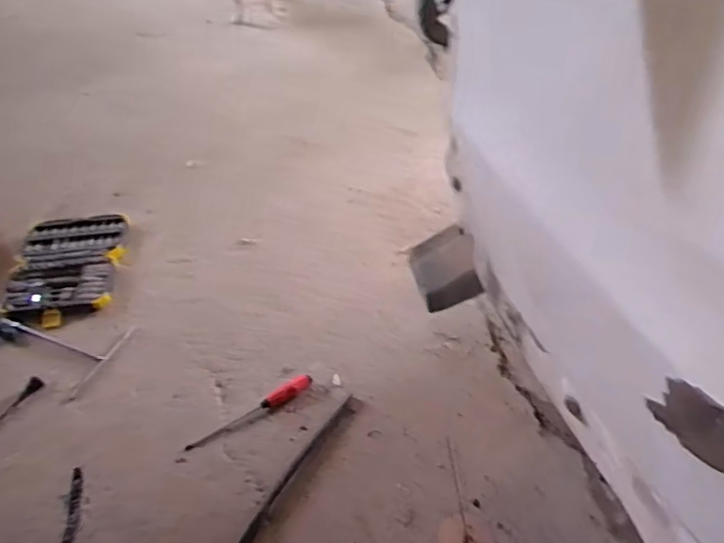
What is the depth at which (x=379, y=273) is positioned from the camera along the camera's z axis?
133.7 cm

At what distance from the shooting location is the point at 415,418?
1131mm

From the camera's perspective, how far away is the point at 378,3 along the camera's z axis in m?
2.539

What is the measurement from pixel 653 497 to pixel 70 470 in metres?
1.030

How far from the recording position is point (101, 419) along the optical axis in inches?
45.76

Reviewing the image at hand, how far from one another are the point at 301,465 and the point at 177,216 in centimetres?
102.6

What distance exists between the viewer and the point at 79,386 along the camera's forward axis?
1.226 m

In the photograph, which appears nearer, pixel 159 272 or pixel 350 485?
pixel 350 485

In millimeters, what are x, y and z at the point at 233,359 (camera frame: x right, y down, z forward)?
(-268, 185, 1244)

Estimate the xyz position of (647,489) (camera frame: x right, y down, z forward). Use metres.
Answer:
(0.227, 0.173, 0.455)

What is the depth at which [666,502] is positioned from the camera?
440 mm

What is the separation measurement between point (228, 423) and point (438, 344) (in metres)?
0.456

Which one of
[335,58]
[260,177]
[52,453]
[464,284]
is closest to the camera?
[464,284]

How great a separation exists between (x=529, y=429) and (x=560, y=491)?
12.8cm

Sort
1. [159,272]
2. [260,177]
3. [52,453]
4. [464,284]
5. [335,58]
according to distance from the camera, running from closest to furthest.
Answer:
[464,284] < [52,453] < [159,272] < [260,177] < [335,58]

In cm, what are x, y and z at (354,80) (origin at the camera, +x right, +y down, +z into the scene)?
(-2.5, -69.5, 219.5)

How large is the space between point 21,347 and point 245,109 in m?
1.077

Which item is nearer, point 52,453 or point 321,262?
point 52,453

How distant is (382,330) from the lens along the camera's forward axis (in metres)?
1.271

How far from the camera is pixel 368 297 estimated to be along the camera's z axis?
131.0 centimetres

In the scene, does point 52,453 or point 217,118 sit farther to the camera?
point 217,118

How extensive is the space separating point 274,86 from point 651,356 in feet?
6.517

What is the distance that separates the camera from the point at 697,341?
13.59 inches
